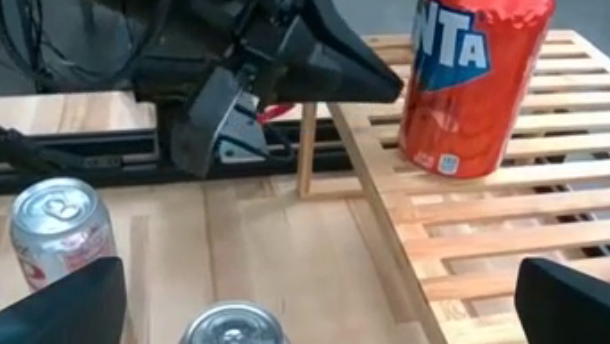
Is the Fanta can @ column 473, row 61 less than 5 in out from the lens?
No.
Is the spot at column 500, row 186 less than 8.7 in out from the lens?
No.
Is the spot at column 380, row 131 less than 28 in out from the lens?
Yes.
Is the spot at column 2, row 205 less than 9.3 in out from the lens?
No.
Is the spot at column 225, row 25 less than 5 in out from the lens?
No.
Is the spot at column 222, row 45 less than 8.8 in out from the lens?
No.
